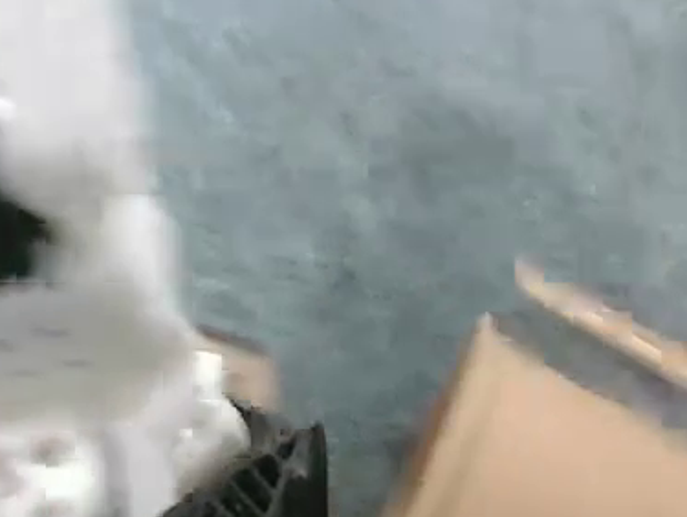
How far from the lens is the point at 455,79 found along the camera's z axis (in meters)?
0.263

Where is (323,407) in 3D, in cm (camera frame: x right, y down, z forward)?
(-0.5, 3.8, 21.1)

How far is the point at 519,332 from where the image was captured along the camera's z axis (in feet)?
0.708

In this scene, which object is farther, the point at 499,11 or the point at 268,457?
the point at 499,11

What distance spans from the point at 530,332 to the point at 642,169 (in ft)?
0.208

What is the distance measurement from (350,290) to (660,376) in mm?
84

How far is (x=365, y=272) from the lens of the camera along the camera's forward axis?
0.230 metres

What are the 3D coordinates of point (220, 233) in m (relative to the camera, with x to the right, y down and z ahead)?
(-0.035, -0.007, 0.242)

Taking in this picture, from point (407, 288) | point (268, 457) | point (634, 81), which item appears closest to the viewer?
point (268, 457)

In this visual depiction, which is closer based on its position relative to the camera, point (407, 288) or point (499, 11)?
point (407, 288)

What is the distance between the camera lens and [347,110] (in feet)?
0.855

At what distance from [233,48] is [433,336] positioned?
123mm

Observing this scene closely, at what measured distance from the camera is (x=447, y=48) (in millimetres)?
270

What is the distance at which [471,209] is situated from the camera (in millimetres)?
237

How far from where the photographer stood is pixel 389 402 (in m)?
0.209

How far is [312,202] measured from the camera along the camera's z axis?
0.801ft

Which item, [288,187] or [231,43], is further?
[231,43]

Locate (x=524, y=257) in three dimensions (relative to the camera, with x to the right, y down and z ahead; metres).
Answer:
(0.050, 0.000, 0.228)

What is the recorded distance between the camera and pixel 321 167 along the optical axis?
0.821ft

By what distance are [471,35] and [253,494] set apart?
7.88 inches

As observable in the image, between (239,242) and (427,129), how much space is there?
2.65 inches

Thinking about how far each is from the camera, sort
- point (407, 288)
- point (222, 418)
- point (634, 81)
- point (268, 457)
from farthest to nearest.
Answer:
point (634, 81) → point (407, 288) → point (222, 418) → point (268, 457)
